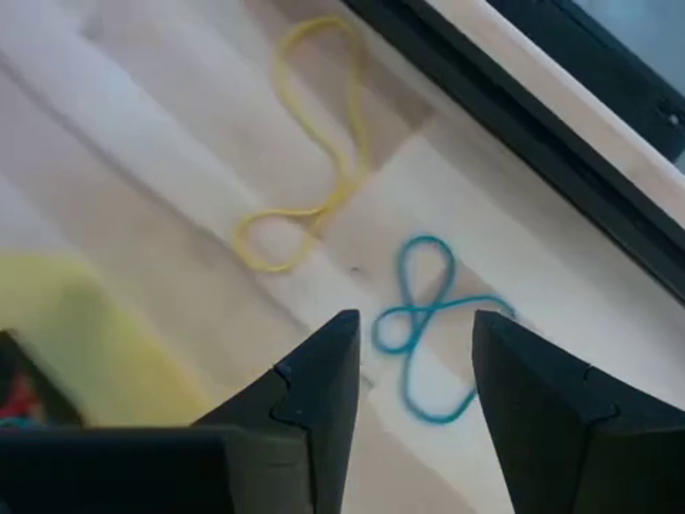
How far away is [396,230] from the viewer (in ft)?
0.731

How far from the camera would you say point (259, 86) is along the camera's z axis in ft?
0.756

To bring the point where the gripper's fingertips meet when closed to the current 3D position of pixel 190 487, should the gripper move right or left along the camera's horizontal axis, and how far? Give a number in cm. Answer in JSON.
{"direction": "left", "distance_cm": 3.1}

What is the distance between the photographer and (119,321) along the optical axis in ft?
0.833

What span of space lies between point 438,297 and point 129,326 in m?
0.162

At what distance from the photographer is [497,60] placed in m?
0.200

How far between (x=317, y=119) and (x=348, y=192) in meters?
0.038

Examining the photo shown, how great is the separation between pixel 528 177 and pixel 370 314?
0.325 ft

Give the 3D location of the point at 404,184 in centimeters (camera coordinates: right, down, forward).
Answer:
(3.0, -3.4, 22.0)

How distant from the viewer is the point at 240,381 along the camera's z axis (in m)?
0.244

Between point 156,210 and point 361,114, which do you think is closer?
point 361,114

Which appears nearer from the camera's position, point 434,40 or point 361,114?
point 434,40

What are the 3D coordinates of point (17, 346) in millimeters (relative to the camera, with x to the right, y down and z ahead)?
(-167, 46, 252)

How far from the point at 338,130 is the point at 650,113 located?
0.477 ft

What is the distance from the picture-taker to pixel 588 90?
0.205 meters

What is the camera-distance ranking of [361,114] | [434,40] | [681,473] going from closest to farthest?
[681,473]
[434,40]
[361,114]

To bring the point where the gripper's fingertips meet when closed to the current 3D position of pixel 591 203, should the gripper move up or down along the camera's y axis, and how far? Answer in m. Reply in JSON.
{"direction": "up", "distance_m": 0.041}

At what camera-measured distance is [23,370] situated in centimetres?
25.1

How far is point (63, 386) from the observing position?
10.12 inches

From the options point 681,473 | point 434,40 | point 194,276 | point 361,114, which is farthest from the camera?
point 194,276

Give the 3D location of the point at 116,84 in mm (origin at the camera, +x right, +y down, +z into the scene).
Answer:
(-115, -88, 245)

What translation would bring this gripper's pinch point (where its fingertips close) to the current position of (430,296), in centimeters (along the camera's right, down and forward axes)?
(2.3, 0.0, 11.4)

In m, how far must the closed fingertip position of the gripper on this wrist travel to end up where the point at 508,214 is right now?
0.125

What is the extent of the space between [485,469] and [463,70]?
0.187 m

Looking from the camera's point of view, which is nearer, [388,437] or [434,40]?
[434,40]

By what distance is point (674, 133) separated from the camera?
0.200 metres

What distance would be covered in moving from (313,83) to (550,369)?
0.618 feet
